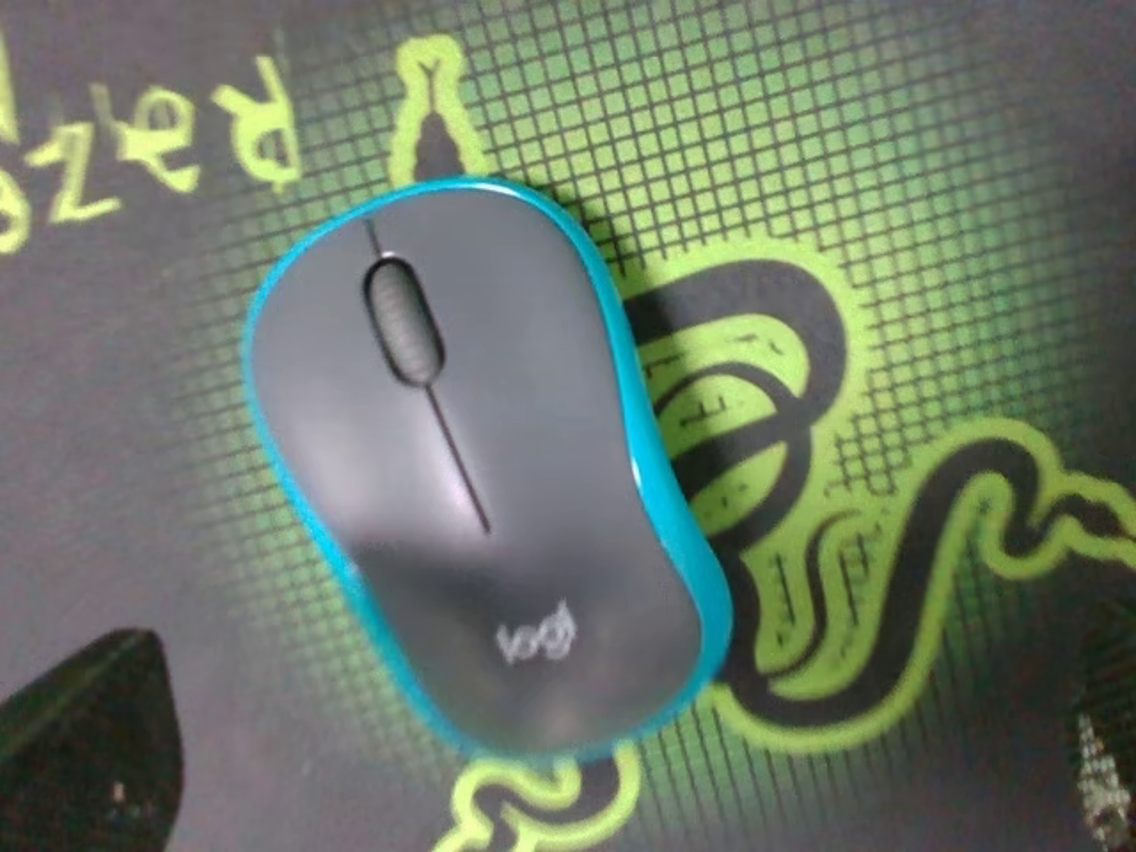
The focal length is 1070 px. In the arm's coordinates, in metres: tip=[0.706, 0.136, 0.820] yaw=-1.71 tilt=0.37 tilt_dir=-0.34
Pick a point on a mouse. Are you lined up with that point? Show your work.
Mouse: at (481, 481)
Going straight down, the gripper lands at: (589, 648)
Offset right in the image ~ -0.014 m
Offset up in the image ~ 0.023 m
Image right, in the arm's axes = (cos(yaw), sin(yaw)) = (cos(-1.71), sin(-1.71)) = (-0.139, -0.990)
Image up, in the arm's axes = (-sin(yaw), cos(yaw)) = (0.990, -0.139)
Move = offset right * image right + offset up * image up = -0.014 * (-0.139, -0.990) + 0.023 * (0.990, -0.139) = (0.025, 0.011) m
New position = tip + move = (0.706, 0.136) + (0.025, 0.011) = (0.731, 0.147) m
Length of the move = sqrt(0.025**2 + 0.011**2) = 0.027 m
Lined up (within 0.02 m)? 0.027 >= 0.02, so no
